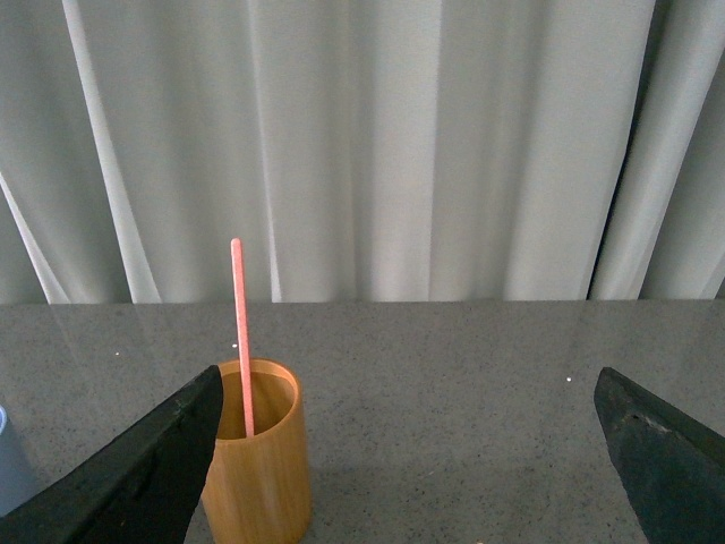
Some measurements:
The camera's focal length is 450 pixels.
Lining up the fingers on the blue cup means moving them 26.6 cm to the left and 23.2 cm down.
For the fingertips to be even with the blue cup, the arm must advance 13.6 cm.
